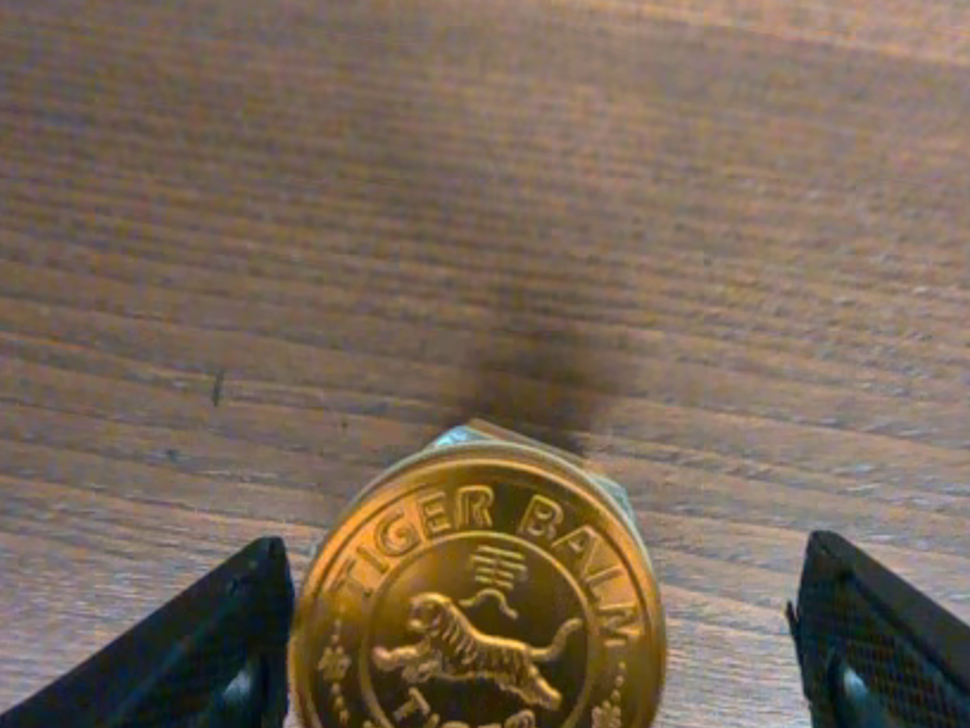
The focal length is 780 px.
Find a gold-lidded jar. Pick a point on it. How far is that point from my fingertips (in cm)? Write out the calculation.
Where the fingertips would meet: pixel (546, 578), depth ≈ 9.5 cm
Gold-lidded jar: pixel (481, 607), depth ≈ 8.5 cm
Forward = object depth − fingertip depth = 8.5 − 9.5 = -1.0 cm
Right of the fingertips ≈ -0.7 cm
Down from the fingertips ≈ 0.0 cm
Distance = √(forward² + right² + down²) = √((-1.0)² + (-0.7)² + 0.0²) = 1.2 cm
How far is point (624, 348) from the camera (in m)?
0.135
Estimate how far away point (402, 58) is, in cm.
14.1
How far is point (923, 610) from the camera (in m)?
0.073
